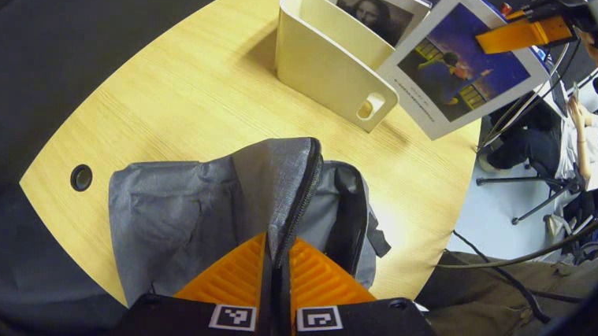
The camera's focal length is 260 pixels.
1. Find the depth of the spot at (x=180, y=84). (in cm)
Measured from the camera, the spot at (x=180, y=84) is 42.8 cm away.
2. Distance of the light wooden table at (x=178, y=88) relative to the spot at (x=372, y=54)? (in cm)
The distance of the spot at (x=372, y=54) from the light wooden table at (x=178, y=88) is about 36.7 cm.
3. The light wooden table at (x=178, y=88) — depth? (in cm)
The light wooden table at (x=178, y=88) appears at a camera distance of 42.4 cm.
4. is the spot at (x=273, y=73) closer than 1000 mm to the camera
Yes
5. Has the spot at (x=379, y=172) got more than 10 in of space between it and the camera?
Yes
